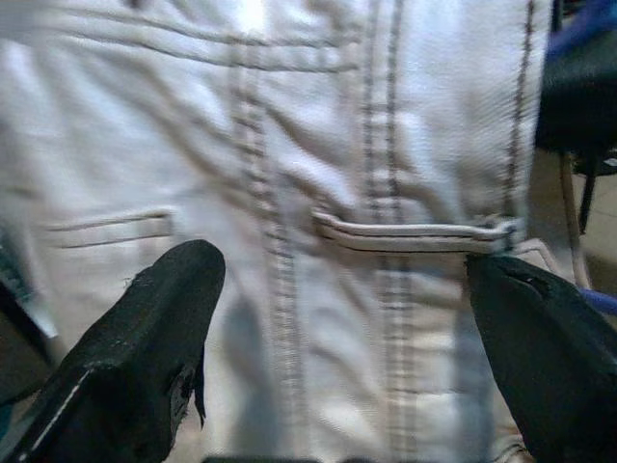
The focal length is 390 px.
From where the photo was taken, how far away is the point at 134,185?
0.125 meters

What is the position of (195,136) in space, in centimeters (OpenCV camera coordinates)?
(-3.7, -3.0, 12.4)

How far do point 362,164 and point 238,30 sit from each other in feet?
0.170

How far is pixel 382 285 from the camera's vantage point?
10.9 centimetres

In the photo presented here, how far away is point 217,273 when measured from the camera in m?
0.088

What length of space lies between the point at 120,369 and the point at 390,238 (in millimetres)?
68

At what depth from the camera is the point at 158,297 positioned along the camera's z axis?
0.226 ft

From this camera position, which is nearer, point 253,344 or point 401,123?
point 401,123

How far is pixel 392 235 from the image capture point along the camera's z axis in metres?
0.100

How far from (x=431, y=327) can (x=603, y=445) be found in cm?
5.1

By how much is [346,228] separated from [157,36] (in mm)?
82

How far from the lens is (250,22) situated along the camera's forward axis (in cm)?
10.9

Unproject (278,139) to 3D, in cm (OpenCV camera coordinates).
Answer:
(-1.0, -2.8, 11.7)

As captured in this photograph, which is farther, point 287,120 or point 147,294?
point 287,120

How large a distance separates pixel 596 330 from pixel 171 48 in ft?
0.419

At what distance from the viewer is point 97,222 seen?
0.425ft

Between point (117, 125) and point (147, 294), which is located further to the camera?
point (117, 125)

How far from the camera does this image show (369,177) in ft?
0.366

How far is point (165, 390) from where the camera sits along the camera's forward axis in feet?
0.257

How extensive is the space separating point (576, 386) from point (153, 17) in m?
0.138

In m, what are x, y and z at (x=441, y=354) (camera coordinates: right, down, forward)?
(0.038, 0.035, 0.113)
